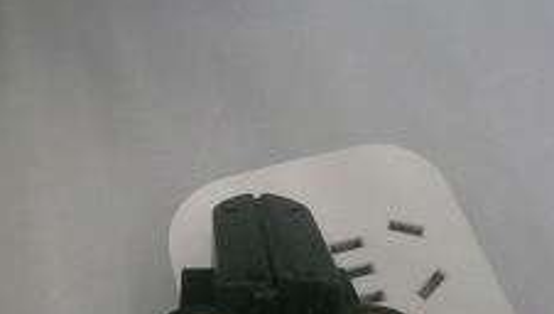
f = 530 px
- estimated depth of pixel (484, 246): 16.0 centimeters
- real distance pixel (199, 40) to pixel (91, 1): 4.8 centimeters
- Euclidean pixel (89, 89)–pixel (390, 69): 10.4 centimeters
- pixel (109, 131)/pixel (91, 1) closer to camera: Pixel (109, 131)
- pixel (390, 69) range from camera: 19.4 centimeters
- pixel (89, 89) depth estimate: 18.2 centimeters
